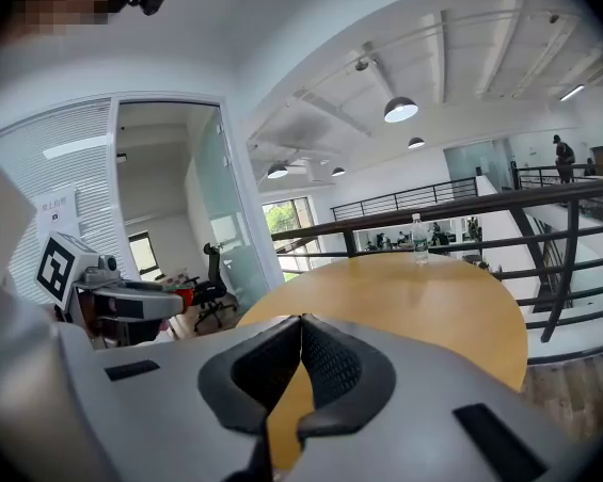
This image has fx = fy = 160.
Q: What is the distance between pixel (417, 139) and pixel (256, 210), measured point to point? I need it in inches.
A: 205.8 inches.
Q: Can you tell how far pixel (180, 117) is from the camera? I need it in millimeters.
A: 1199 millimeters.
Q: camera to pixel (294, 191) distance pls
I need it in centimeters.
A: 561.7 centimeters.
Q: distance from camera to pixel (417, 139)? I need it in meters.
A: 3.612 meters.
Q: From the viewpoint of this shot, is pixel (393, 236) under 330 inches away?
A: Yep.
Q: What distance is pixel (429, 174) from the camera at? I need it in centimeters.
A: 441.2 centimeters.
